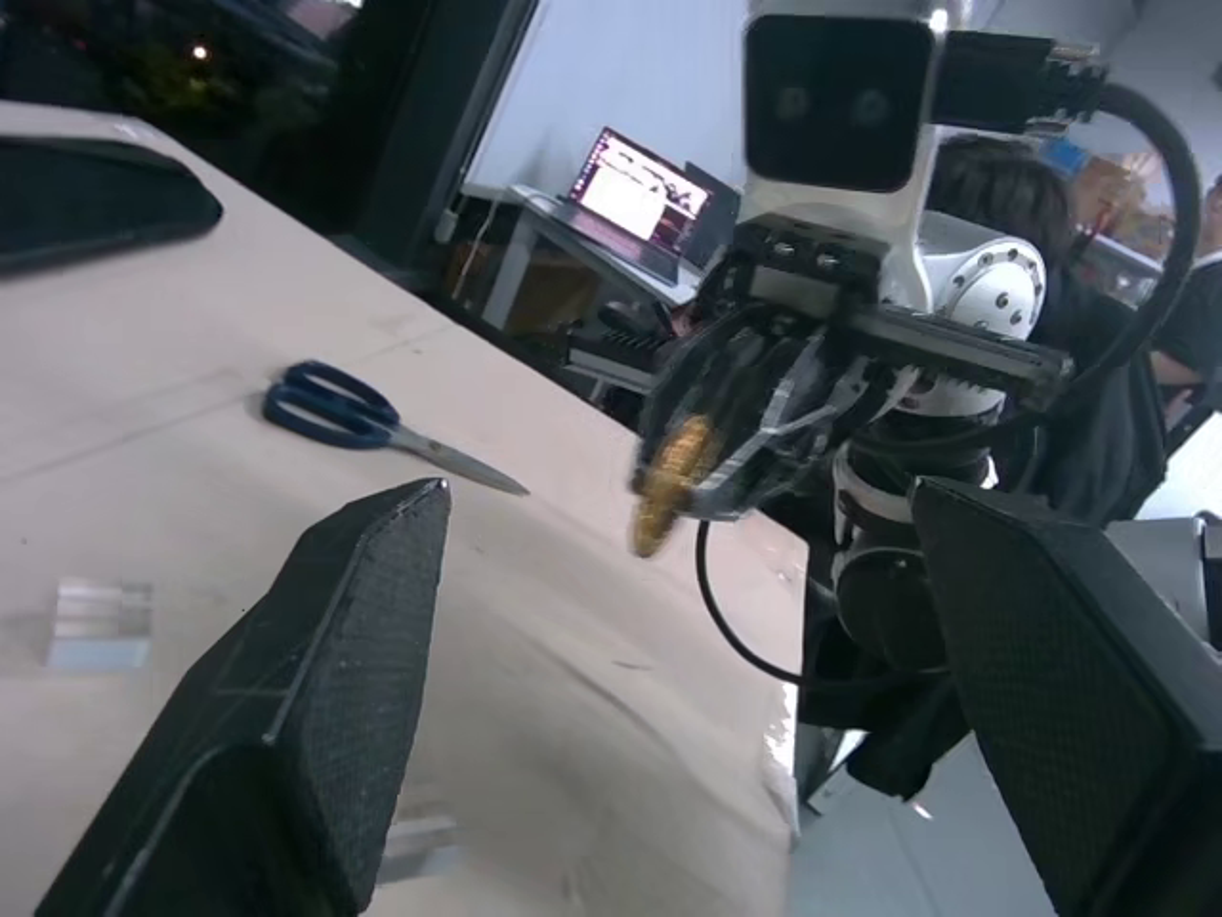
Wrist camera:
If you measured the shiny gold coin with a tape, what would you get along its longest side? 2.4 cm
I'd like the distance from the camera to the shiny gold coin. 12.2 cm
